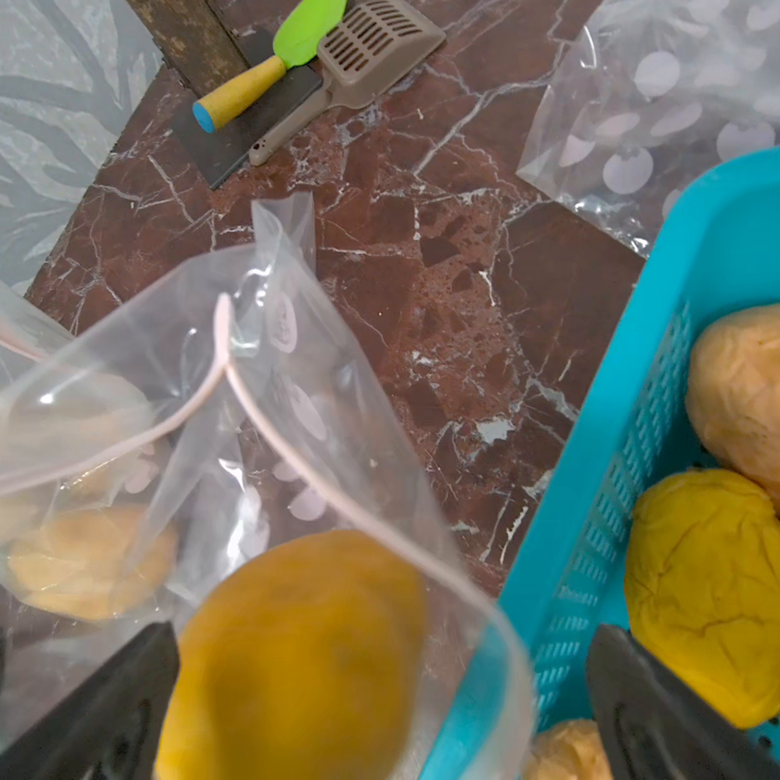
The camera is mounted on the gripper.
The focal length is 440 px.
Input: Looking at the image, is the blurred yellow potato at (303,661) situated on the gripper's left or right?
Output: Left
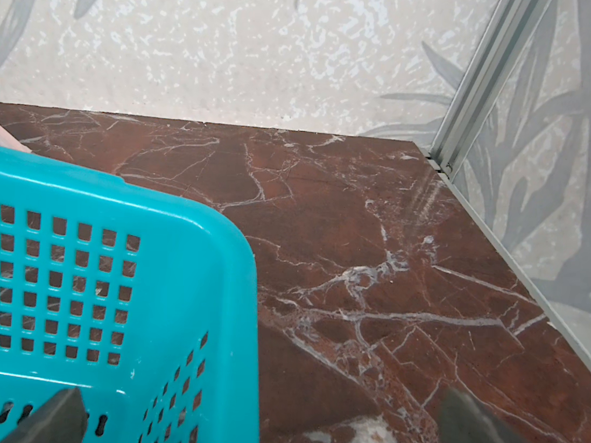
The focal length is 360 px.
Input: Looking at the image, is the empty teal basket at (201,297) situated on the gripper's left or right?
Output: Left
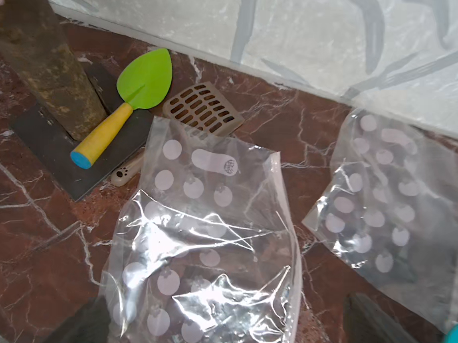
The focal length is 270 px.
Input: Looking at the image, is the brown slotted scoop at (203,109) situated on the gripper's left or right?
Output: Left
